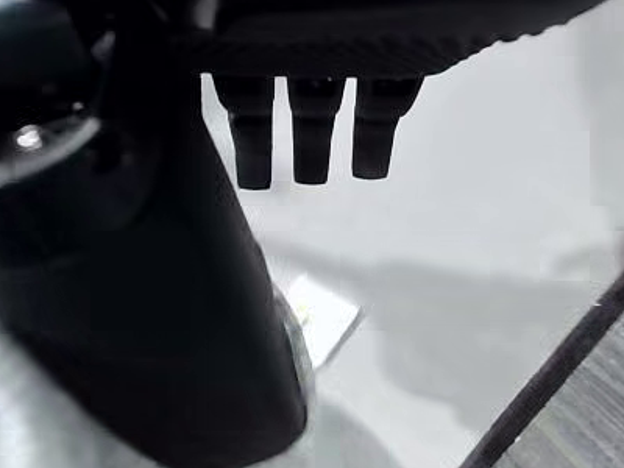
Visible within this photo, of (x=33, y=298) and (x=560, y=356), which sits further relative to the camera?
(x=560, y=356)

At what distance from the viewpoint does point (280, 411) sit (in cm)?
10.0

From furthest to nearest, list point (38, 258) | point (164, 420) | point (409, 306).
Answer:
point (409, 306) > point (164, 420) > point (38, 258)

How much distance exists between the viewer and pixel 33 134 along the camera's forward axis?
0.178 ft

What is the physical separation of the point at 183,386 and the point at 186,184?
39mm

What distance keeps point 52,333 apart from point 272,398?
45 millimetres

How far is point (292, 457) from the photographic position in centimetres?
11.2

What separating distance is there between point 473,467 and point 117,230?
2.357ft

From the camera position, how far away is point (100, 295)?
67 millimetres

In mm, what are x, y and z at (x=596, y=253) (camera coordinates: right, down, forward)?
(362, 24, 622)

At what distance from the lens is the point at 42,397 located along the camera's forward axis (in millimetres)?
75

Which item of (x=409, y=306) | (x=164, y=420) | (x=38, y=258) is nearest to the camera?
(x=38, y=258)

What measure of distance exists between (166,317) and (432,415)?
631mm

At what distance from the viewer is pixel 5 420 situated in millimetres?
74

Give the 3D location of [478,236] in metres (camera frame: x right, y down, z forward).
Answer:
(0.205, 0.002, 0.594)

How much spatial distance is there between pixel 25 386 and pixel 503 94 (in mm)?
594

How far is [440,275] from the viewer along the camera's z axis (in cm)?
59.6

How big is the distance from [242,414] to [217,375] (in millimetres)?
14

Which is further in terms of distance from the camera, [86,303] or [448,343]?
[448,343]

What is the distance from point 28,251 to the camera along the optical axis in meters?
0.060

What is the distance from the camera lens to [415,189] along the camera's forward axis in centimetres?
57.2

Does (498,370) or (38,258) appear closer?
(38,258)

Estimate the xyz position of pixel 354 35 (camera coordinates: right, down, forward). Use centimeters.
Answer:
(0.5, -2.6, 6.0)
